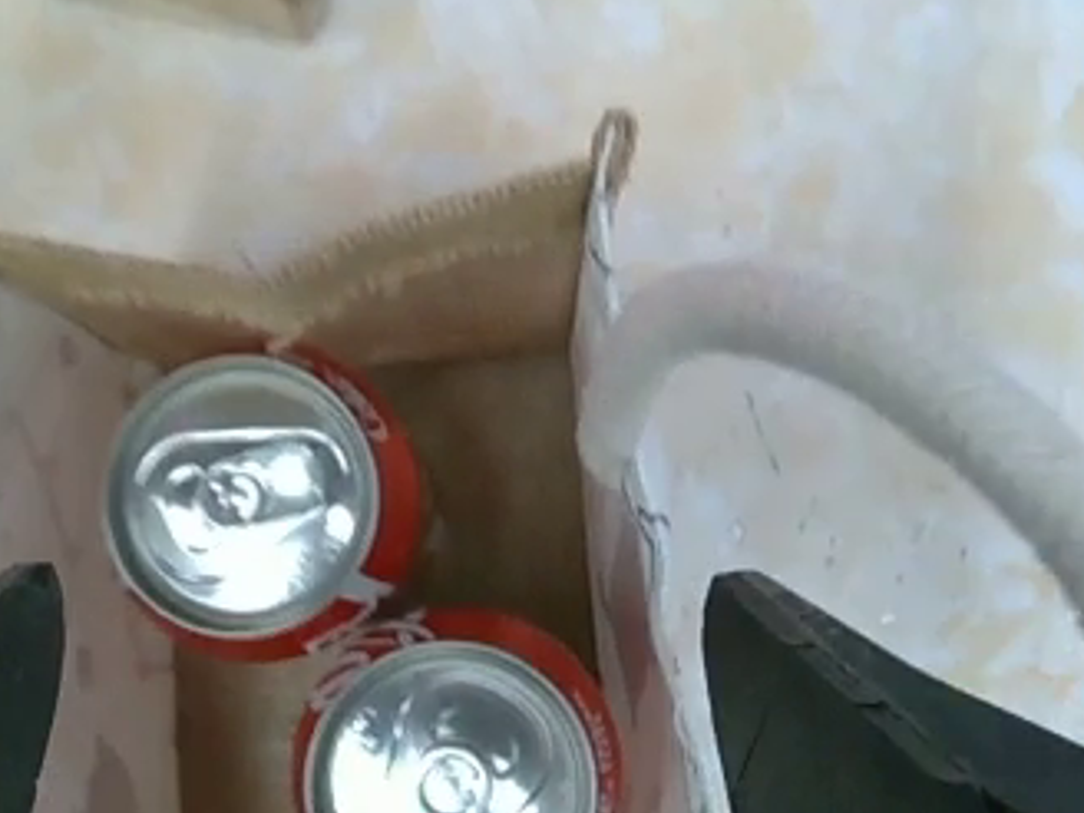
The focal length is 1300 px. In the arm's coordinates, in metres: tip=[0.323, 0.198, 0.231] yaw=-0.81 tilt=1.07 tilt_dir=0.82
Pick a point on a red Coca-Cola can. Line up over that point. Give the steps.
Red Coca-Cola can: at (461, 765)
Where the gripper would land: (445, 635)
Error right in the image ≈ 0.003 m
Error up in the image ≈ -0.023 m
Image right, in the arm's axes = (cos(yaw), sin(yaw)) = (cos(-0.81), sin(-0.81)) = (0.689, -0.724)
Image up, in the arm's axes = (-sin(yaw), cos(yaw)) = (0.724, 0.689)
Move = error right × image right + error up × image up = 0.003 × (0.689, -0.724) + (-0.023) × (0.724, 0.689) = (-0.015, -0.018) m
New position = tip + move = (0.323, 0.198) + (-0.015, -0.018) = (0.308, 0.180) m
Distance to move = √((-0.015)² + (-0.018)²) = 0.023 m
Lined up before the move (within 0.02 m)? 0.023 ≥ 0.02, so no
